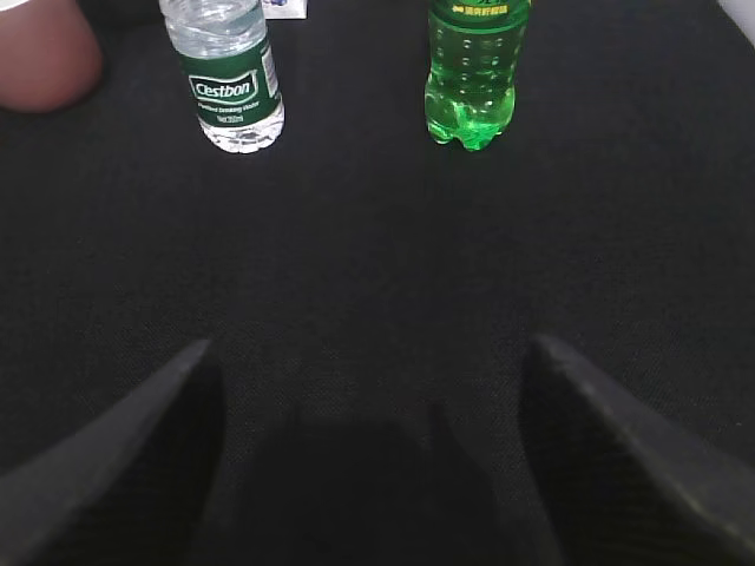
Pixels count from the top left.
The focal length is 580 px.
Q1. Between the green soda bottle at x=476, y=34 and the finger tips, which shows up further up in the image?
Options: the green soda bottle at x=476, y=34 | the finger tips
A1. the green soda bottle at x=476, y=34

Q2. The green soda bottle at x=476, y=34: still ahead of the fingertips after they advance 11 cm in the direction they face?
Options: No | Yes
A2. Yes

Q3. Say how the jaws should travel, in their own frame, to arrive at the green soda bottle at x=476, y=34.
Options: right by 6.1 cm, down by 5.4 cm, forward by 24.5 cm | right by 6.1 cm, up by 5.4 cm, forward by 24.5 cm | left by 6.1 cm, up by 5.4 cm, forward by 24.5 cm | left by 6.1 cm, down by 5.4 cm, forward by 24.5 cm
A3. right by 6.1 cm, up by 5.4 cm, forward by 24.5 cm

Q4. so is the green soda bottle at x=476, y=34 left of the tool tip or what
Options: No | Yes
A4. No

